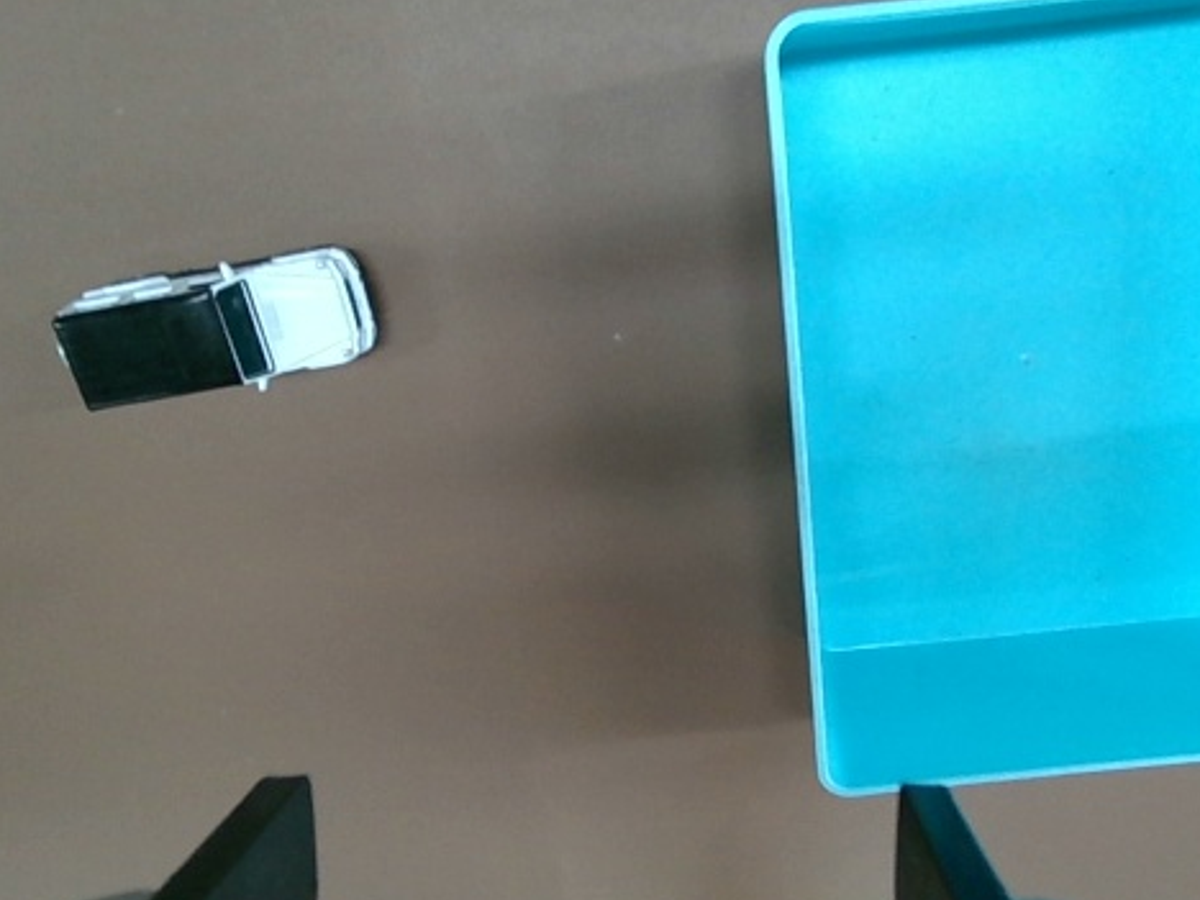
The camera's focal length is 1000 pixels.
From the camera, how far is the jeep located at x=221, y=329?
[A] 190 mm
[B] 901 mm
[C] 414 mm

C

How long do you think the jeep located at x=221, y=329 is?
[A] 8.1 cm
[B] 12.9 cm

B

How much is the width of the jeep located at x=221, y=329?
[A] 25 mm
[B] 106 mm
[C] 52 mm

C

